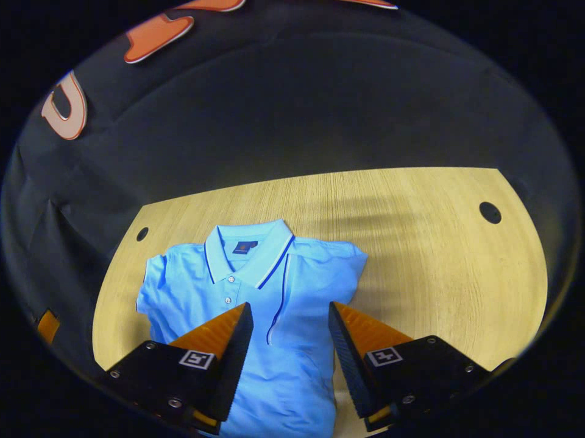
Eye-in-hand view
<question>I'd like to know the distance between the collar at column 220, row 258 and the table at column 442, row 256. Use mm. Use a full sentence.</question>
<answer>Measured in 3D, the distance from the collar at column 220, row 258 to the table at column 442, row 256 is 352 millimetres.</answer>
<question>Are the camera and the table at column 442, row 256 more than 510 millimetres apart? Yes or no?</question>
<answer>No</answer>
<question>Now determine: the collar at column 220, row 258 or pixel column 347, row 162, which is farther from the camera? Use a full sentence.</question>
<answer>Of the collar at column 220, row 258 and pixel column 347, row 162, the one with the larger depth is pixel column 347, row 162.</answer>
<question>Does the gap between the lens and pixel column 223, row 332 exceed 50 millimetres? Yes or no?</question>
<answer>Yes</answer>
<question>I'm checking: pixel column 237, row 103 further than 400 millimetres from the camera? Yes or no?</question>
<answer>No</answer>
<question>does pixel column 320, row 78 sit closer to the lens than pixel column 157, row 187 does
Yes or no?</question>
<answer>Yes</answer>
